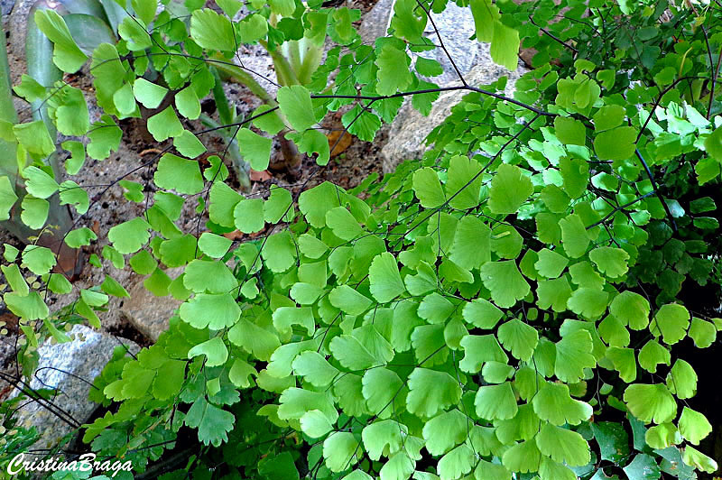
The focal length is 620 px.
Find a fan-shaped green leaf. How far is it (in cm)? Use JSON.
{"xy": [430, 392], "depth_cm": 19.7}
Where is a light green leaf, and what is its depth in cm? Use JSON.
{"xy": [210, 311], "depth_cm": 21.3}
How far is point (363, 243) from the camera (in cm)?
21.6
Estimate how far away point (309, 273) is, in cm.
21.9
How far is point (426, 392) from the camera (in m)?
0.197
